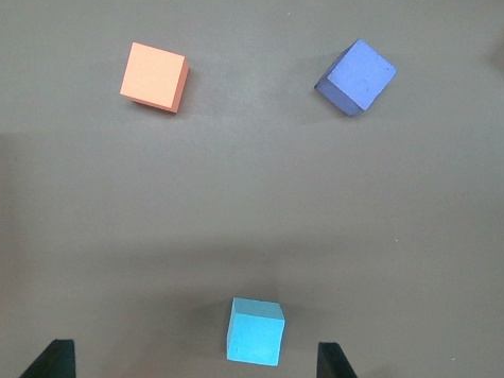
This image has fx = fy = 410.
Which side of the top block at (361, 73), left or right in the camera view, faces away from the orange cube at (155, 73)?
Right.
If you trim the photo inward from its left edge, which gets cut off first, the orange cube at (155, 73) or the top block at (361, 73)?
The orange cube.
